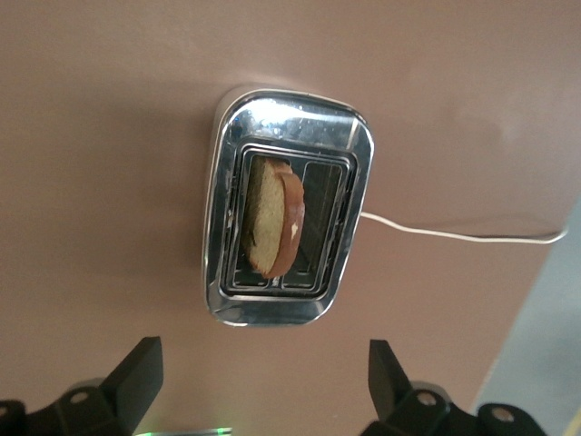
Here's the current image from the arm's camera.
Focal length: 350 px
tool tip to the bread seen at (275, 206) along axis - 155 mm
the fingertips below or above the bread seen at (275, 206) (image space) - Below
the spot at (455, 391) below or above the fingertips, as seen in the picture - Below
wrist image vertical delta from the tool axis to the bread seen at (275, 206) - Up by 53 mm
